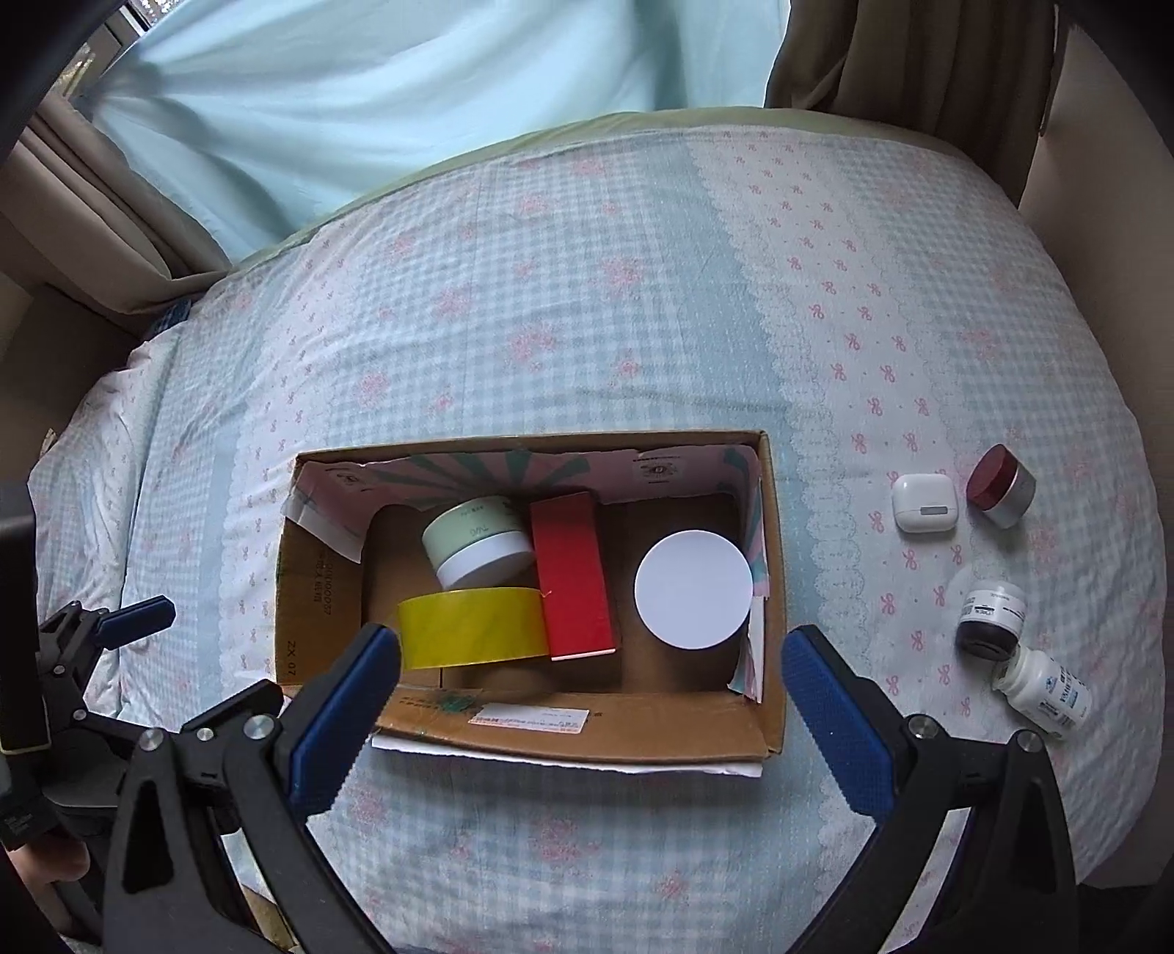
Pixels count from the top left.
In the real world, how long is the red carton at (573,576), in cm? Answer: 10.4 cm
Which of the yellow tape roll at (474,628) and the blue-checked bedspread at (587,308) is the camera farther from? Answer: the blue-checked bedspread
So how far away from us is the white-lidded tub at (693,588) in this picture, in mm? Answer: 249 mm
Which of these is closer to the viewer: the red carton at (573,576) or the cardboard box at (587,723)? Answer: the cardboard box
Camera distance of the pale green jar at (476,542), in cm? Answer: 27.1 cm
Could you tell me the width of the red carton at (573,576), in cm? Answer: 4.2 cm
